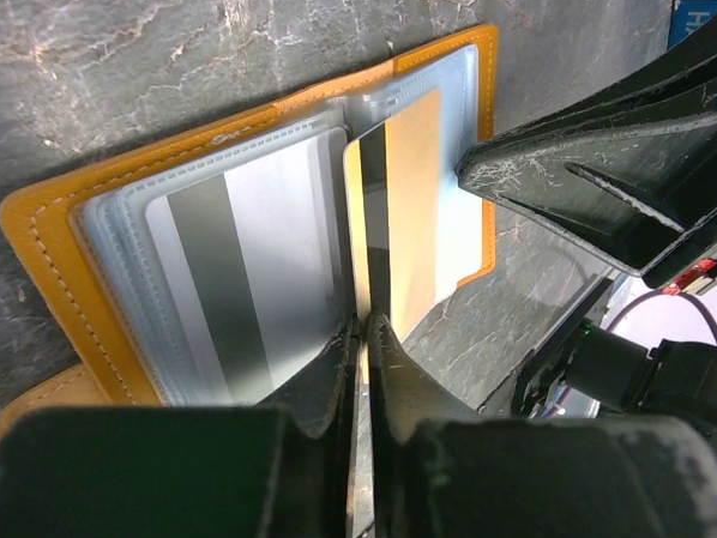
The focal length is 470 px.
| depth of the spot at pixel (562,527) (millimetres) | 29 |
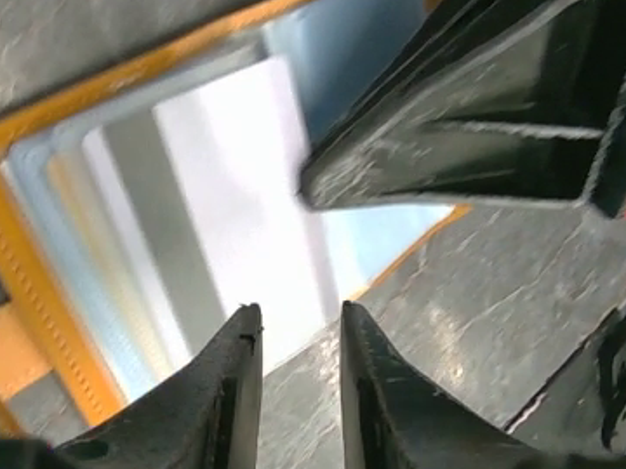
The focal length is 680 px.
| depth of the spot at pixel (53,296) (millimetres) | 159 |
